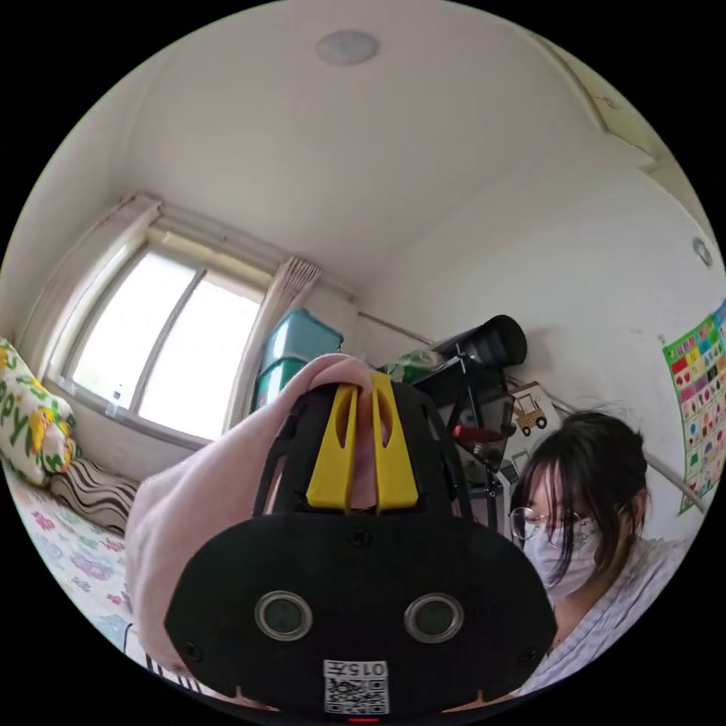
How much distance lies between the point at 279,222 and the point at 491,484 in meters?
2.631

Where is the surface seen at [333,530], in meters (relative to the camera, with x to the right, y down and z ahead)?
(-0.009, 0.043, 0.048)

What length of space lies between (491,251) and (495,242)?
8.1 centimetres

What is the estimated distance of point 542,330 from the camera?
84.9 centimetres

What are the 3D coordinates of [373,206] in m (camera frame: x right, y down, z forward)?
(0.062, -1.561, 1.673)

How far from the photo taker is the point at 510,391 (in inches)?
34.47

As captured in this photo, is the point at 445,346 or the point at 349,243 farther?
the point at 349,243

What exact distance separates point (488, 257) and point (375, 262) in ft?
4.576

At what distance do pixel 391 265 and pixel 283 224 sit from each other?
1.281 meters

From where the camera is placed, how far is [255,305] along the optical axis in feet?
6.574

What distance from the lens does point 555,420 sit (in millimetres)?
694

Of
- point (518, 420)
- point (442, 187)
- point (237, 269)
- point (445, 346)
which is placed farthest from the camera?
point (237, 269)

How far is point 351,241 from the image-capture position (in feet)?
6.747

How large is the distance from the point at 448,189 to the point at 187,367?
8.769ft

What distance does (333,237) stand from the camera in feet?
6.590

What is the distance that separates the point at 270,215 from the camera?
1.725 metres

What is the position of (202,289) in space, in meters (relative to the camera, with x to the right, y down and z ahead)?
(-1.629, -0.801, 1.642)

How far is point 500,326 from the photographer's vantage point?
2.869ft

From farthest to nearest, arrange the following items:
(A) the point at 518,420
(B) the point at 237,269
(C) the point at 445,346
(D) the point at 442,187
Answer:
(B) the point at 237,269 → (D) the point at 442,187 → (C) the point at 445,346 → (A) the point at 518,420

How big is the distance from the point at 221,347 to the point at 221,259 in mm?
1056

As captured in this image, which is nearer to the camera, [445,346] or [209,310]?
[445,346]

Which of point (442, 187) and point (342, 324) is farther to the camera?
point (342, 324)

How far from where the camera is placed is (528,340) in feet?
2.992
